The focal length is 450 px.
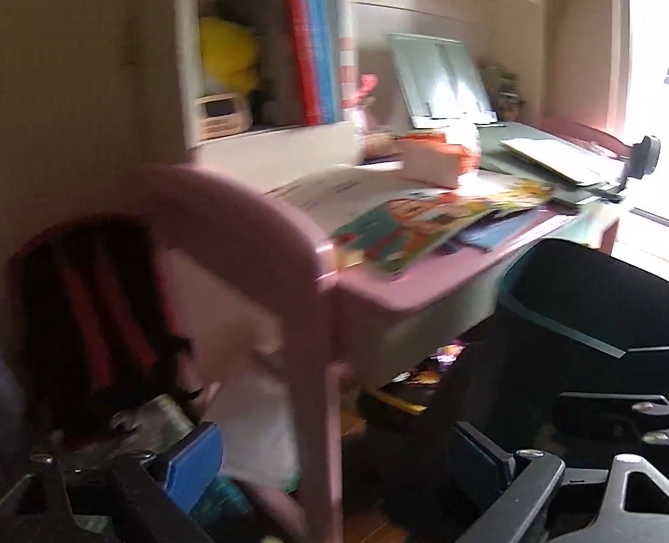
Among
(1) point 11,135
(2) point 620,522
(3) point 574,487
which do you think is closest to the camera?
(2) point 620,522

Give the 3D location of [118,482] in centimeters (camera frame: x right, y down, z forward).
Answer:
(-4.4, 4.2, 7.6)

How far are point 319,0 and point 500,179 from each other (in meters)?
0.397

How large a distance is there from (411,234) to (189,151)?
333 mm

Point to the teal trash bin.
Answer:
(593, 331)

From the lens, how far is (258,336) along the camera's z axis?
1.009 metres

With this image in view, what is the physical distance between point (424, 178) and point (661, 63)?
2176 millimetres

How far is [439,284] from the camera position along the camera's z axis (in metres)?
0.412

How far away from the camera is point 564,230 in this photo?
59.9cm

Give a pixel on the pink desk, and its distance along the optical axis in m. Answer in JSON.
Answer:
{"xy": [400, 282], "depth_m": 0.408}

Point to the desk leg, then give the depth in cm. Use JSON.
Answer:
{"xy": [316, 402], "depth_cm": 47.7}

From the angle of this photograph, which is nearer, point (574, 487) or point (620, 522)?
point (620, 522)

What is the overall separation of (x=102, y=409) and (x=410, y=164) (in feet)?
2.028

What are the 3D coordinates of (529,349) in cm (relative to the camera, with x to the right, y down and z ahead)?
(16.8, 6.4, 35.6)

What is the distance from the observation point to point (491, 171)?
705mm

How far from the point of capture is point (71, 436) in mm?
605

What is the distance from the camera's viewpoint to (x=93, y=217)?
65.2 centimetres

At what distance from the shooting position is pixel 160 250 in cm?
73.4

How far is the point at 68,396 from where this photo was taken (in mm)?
622

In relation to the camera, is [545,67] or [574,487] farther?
[545,67]
